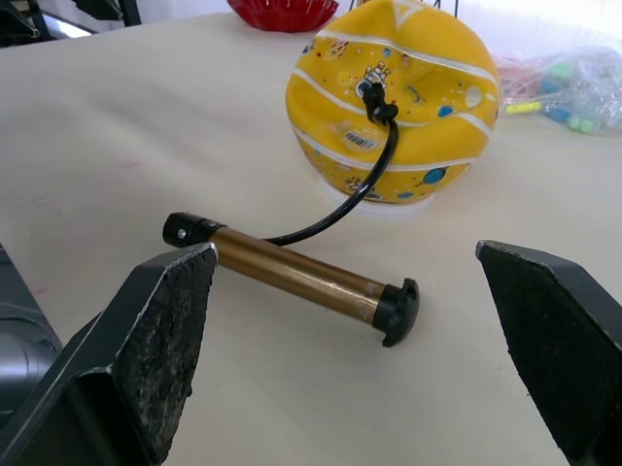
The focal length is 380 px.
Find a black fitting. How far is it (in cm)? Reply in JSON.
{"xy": [398, 305], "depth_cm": 22.9}
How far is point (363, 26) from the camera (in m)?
0.314
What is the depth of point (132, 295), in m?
0.067
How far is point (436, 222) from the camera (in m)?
0.341
